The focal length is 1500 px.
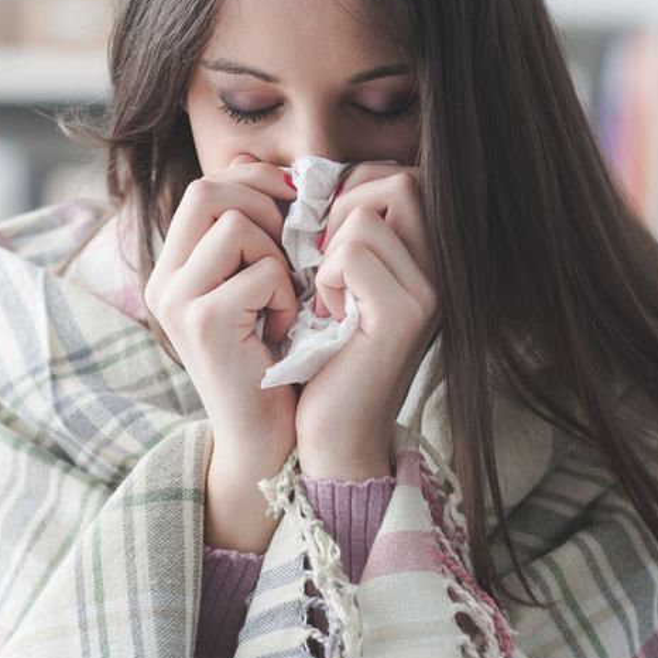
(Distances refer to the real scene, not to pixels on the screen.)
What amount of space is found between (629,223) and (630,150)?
1.41 meters

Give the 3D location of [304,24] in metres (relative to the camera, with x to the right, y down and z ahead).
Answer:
(-0.02, -0.19, 0.93)

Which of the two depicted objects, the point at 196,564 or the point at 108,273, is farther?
the point at 108,273

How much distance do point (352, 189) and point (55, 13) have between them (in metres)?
1.65

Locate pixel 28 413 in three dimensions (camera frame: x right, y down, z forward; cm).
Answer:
(-21, 6, 107)

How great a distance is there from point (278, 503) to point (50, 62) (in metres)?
1.67

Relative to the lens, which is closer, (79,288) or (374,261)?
(374,261)

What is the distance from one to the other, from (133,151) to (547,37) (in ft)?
1.00

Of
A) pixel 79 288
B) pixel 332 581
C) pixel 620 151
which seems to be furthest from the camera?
pixel 620 151

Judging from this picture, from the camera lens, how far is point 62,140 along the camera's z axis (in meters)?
2.76

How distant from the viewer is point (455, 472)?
1012 millimetres

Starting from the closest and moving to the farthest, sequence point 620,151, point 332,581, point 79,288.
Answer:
point 332,581
point 79,288
point 620,151

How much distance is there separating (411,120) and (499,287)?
0.13 meters

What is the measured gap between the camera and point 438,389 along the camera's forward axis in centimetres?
107

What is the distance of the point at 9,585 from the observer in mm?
1038

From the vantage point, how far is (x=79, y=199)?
1261 millimetres

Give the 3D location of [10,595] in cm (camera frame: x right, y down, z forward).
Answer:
(-22, 18, 104)

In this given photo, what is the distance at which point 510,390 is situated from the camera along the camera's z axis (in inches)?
41.9

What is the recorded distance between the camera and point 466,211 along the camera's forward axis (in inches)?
37.2

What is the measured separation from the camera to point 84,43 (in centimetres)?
246

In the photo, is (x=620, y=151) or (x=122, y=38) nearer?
(x=122, y=38)

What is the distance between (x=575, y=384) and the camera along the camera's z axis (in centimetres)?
102

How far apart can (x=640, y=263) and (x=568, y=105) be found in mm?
132
